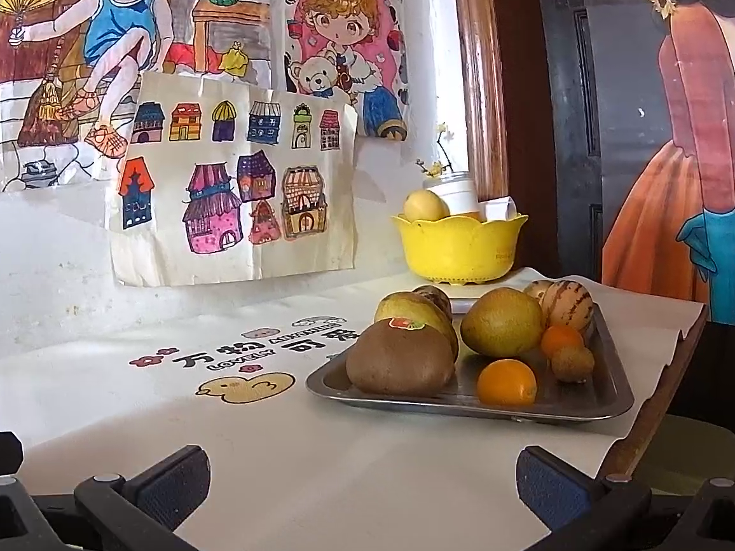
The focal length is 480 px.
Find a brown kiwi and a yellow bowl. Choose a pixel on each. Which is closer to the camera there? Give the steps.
Brown kiwi: at (401, 358), depth ≈ 27.7 cm
Yellow bowl: at (454, 248), depth ≈ 65.1 cm
Compare the depths: 27.7 < 65.1
Answer: brown kiwi
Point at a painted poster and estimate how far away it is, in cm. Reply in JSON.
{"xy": [344, 51], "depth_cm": 64.6}
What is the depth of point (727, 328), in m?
0.72
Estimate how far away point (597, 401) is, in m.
0.27
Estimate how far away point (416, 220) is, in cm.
64.7
